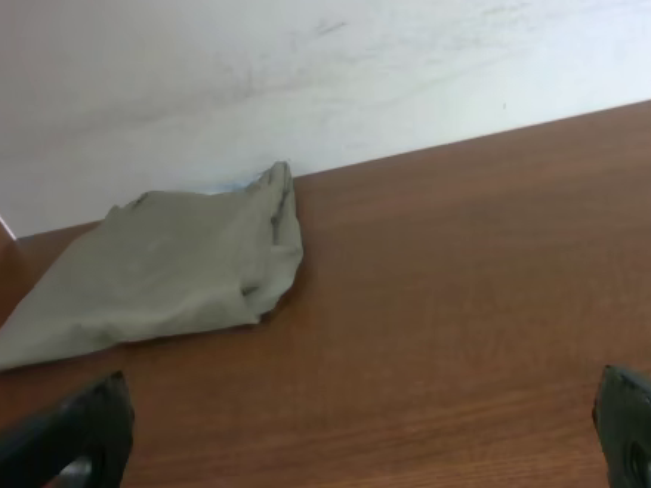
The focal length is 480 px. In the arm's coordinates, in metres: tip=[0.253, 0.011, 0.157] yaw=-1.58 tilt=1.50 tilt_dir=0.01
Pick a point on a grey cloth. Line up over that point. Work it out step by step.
Grey cloth: at (182, 266)
Where the gripper would land: below the image
Offset right in the image ~ -0.219 m
Offset up in the image ~ 0.316 m
Image right, in the arm's axes = (cos(yaw), sin(yaw)) = (cos(-1.58), sin(-1.58)) = (-0.009, -1.000)
Image up, in the arm's axes = (-sin(yaw), cos(yaw)) = (1.000, -0.009)
Move = offset right * image right + offset up * image up = -0.219 * (-0.009, -1.000) + 0.316 * (1.000, -0.009) = (0.318, 0.216) m
Goal = tip + move = (0.253, 0.011) + (0.318, 0.216) = (0.571, 0.227) m
Length of the move = sqrt(0.318**2 + 0.216**2) = 0.384 m
Lined up before the move (within 0.02 m)? 0.384 >= 0.02, so no
